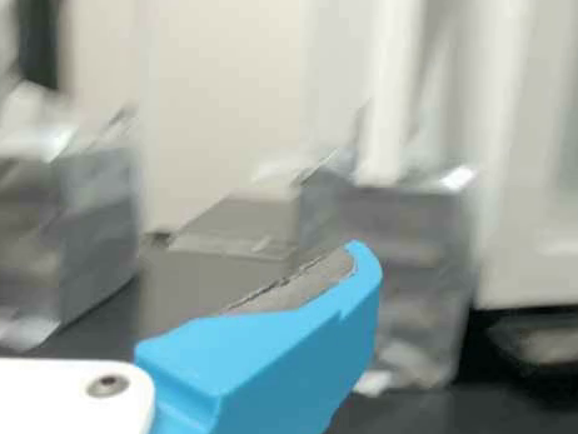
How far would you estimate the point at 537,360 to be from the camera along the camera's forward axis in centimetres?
27.9

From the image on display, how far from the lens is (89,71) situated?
3.850 feet

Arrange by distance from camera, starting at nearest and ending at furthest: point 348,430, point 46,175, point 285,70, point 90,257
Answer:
1. point 348,430
2. point 46,175
3. point 90,257
4. point 285,70

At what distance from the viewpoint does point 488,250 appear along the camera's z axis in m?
0.304

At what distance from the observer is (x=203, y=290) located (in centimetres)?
42.4

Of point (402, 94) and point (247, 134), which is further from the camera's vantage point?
point (247, 134)

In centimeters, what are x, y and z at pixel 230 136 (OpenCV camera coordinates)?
(-12.2, -16.8, 112.8)

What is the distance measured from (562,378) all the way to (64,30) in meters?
1.168

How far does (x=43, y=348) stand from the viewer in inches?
12.94

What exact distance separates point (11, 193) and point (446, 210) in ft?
0.828

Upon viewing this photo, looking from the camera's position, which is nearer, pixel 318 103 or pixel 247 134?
pixel 318 103

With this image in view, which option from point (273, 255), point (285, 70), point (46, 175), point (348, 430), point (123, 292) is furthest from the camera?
point (285, 70)

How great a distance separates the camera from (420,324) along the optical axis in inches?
11.69

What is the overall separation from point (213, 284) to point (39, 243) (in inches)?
5.65

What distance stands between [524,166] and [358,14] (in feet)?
0.631

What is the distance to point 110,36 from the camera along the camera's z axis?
1144 millimetres

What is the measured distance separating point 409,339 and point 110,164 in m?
0.225

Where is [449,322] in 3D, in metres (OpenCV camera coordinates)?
(0.086, 0.056, 0.297)

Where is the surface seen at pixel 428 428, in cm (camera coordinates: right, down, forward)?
(6.7, 10.1, 27.1)

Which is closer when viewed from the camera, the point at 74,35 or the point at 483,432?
the point at 483,432

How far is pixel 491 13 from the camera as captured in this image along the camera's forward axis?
0.293 m

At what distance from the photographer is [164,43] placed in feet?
3.669

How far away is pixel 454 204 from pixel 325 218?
6.6 cm
